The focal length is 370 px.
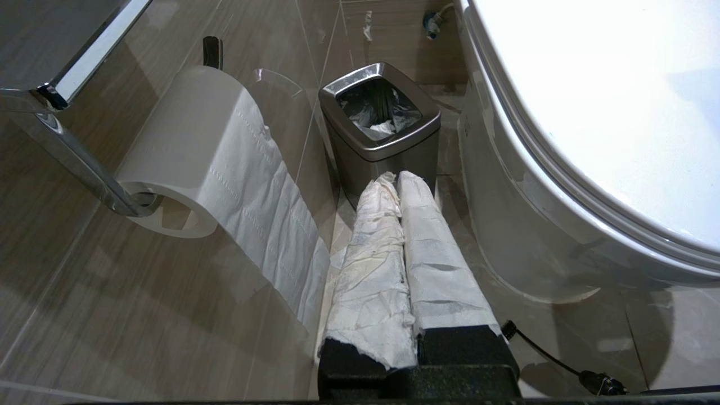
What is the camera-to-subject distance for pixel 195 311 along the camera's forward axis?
361 millimetres

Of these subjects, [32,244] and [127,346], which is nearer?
[32,244]

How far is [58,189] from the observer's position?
8.67 inches

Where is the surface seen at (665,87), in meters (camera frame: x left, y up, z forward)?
(-0.332, 0.134, 0.393)

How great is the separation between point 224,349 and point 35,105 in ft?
1.100

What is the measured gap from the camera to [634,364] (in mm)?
672

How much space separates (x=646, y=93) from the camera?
394mm

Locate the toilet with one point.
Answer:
(507, 185)

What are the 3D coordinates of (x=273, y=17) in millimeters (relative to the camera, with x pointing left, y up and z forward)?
(130, 284, 530)

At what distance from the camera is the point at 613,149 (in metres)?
0.372

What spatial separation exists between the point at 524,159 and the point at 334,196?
57.0 cm

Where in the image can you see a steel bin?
[380, 138]

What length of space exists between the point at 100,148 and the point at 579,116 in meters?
0.453

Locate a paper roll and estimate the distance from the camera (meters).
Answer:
(185, 157), 0.217 meters

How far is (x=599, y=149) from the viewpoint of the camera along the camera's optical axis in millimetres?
376

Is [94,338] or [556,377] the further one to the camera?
[556,377]

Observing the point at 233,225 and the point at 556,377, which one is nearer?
the point at 233,225

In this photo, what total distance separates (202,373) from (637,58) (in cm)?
59.9

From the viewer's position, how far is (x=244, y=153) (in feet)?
0.835

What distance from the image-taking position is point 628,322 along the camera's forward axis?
2.335ft
